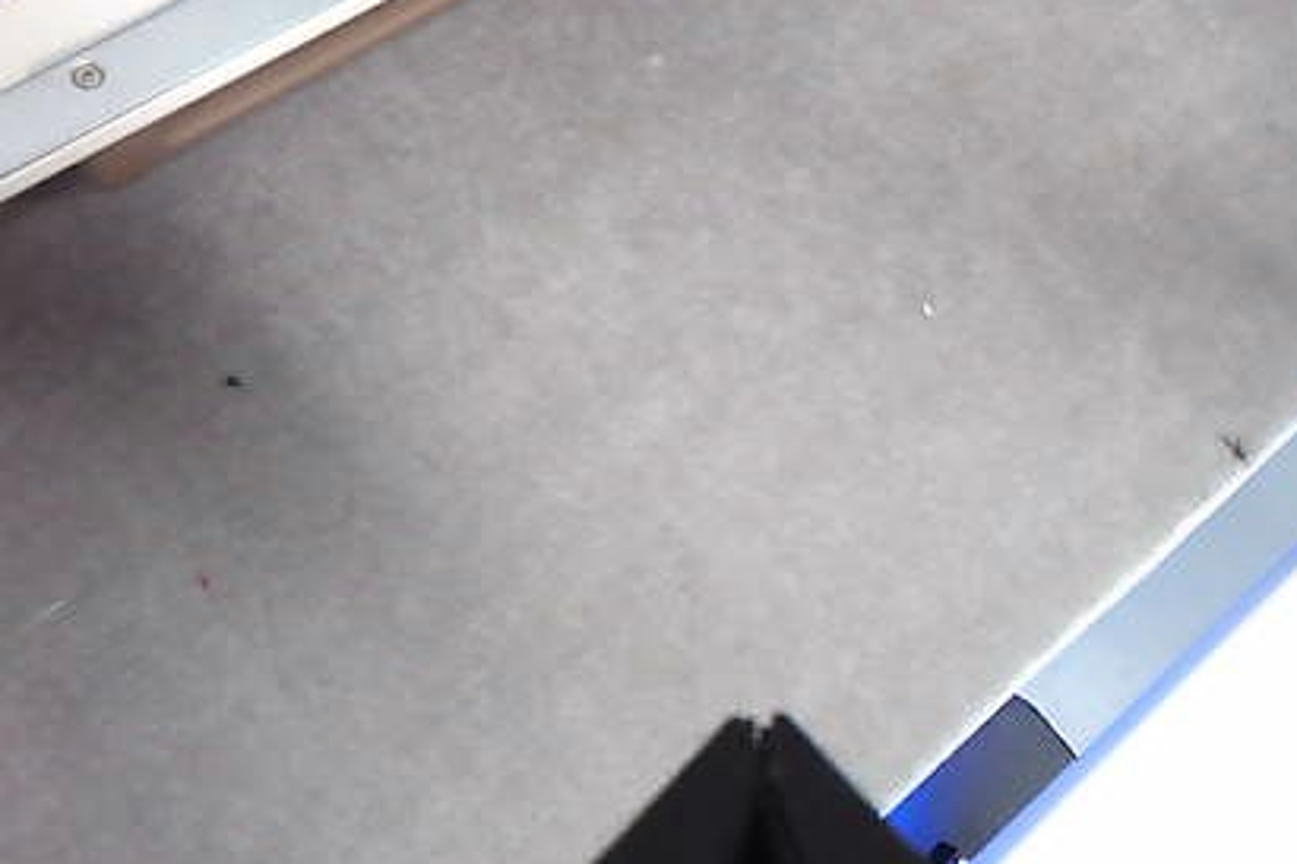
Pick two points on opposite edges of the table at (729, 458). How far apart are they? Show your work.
Physical size ~ 23.8 cm
Opposite edges: (466, 4), (910, 771)
Size in pixels = sqrt((910 - 466)**2 + (771 - 4)**2) = 886 px
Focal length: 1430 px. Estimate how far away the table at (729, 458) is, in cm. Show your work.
Distance = focal length * physical size / size in pixels = 1430 * 23.8 / 886 = 38.4 cm
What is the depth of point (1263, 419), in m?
0.422
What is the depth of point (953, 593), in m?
0.383
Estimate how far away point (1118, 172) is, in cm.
43.2
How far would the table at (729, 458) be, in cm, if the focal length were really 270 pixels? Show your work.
Distance = focal length * physical size / size in pixels = 270 * 23.8 / 886 = 7.3 cm
